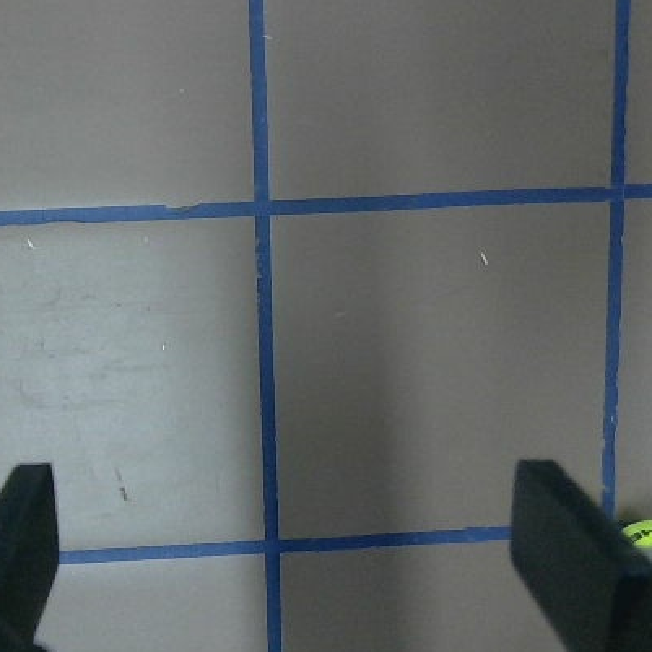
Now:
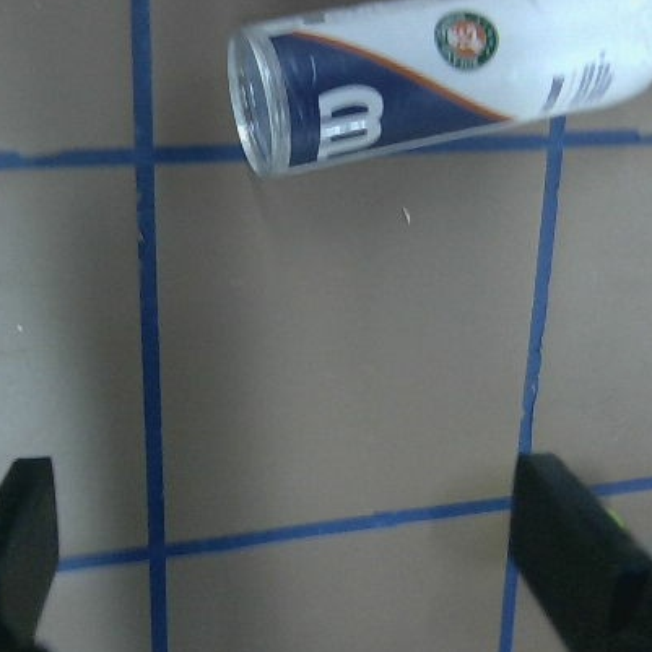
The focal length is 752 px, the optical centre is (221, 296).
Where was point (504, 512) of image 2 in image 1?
hidden
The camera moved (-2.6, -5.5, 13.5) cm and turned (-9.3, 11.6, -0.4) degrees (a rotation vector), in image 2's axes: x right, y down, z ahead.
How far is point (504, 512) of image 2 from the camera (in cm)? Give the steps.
In image 1: hidden, so can't triangulate
Depth ~ 45.0 cm
